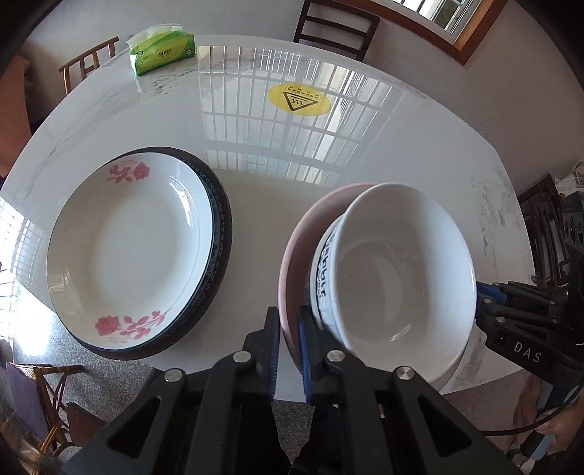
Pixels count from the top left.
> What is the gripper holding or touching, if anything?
Its black fingers appear to be at the rim of the nested pink and white bowls.
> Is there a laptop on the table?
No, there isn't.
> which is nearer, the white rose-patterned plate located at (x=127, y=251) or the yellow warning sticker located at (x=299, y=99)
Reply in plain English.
The white rose-patterned plate, I think.
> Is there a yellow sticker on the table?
Yes, there is.
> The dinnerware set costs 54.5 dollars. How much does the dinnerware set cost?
54.5 dollars
